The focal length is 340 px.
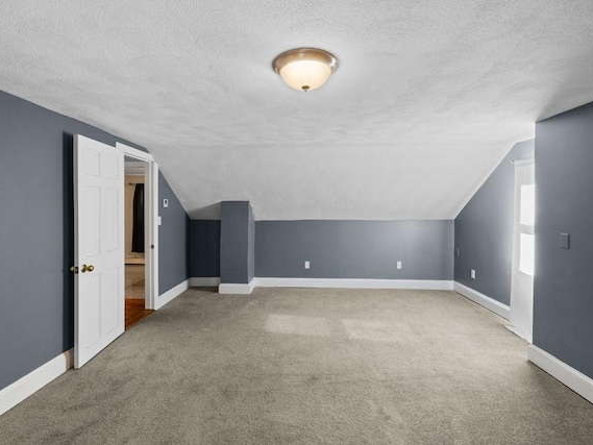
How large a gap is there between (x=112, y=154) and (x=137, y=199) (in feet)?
17.9

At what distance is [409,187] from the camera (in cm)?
491

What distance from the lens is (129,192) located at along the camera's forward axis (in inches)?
329

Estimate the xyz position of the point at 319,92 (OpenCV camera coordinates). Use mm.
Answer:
(159, -901, 2316)

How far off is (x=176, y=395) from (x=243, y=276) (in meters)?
2.92

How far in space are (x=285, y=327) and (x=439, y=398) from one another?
1.84m

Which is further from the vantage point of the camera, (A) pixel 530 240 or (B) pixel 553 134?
(A) pixel 530 240

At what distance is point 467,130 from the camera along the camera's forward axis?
3.39 metres

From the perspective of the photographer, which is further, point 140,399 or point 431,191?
point 431,191

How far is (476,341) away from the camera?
3.44m

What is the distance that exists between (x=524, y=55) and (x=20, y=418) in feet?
12.1

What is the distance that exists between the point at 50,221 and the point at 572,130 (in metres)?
4.20

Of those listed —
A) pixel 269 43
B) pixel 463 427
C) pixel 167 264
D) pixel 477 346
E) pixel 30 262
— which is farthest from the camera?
pixel 167 264

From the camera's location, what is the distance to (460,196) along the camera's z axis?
5023 millimetres

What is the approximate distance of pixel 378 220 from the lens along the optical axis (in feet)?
18.5

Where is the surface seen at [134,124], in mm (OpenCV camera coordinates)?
(-1527, -927, 3170)

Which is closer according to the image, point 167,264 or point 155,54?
point 155,54

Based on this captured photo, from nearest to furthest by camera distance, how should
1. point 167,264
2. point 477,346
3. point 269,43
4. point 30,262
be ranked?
point 269,43
point 30,262
point 477,346
point 167,264

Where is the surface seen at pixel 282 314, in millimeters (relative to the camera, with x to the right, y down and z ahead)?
(-174, 1179, 4309)

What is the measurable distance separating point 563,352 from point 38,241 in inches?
166

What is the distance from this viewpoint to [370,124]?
10.3 feet

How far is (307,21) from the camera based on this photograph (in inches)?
56.5

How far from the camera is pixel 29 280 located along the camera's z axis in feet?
8.17
